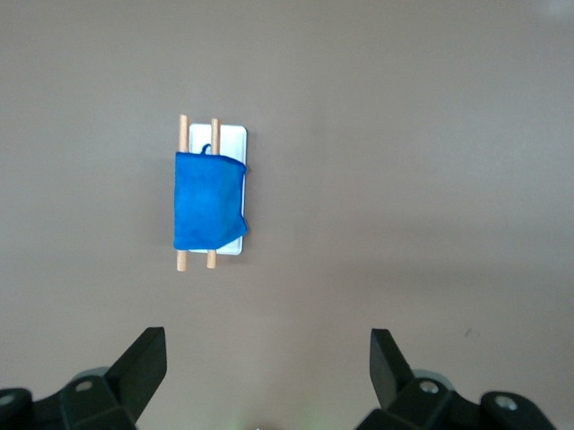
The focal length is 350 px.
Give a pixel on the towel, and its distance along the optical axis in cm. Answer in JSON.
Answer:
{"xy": [208, 202], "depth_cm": 54.5}

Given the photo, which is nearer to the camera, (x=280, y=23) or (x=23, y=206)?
(x=280, y=23)

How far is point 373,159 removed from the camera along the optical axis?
2.088ft

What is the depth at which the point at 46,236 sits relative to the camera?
69.0 cm

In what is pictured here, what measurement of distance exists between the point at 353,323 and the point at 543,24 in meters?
0.627

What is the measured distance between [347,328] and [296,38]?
0.549m

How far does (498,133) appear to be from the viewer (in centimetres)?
61.8

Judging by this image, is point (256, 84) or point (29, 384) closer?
point (256, 84)

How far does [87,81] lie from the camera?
25.63 inches

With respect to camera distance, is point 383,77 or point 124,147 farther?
point 124,147

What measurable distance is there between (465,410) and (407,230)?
0.572m

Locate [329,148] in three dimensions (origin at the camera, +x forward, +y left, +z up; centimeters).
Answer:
(63.9, -7.3, 13.0)

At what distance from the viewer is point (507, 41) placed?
1.969ft

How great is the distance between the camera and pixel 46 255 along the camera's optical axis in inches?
27.36

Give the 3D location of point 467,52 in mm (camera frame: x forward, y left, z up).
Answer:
(606, -313, 293)

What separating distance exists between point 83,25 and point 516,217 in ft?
2.867

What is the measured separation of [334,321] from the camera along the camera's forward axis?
0.676m

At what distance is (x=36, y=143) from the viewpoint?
670 millimetres
